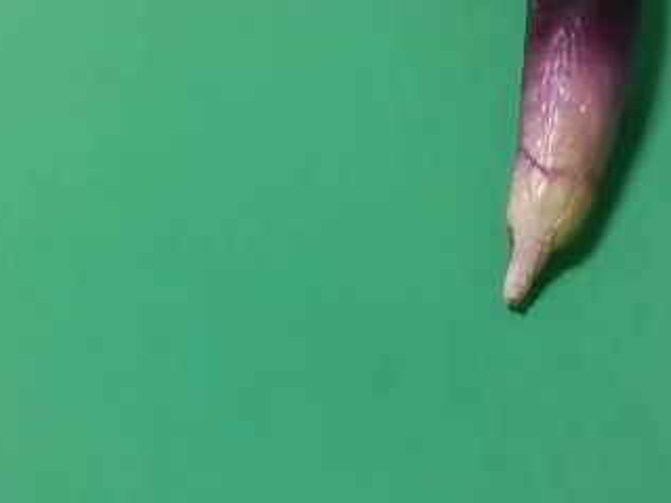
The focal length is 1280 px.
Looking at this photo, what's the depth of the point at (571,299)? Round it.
The range from the camera to the point at (571,299) is 40 centimeters.

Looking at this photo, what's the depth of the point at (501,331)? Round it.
The range from the camera to the point at (501,331) is 40 centimeters.

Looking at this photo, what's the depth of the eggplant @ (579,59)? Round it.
The range from the camera to the eggplant @ (579,59) is 41 centimeters.

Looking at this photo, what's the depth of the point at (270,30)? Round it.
The range from the camera to the point at (270,30) is 47 centimeters.

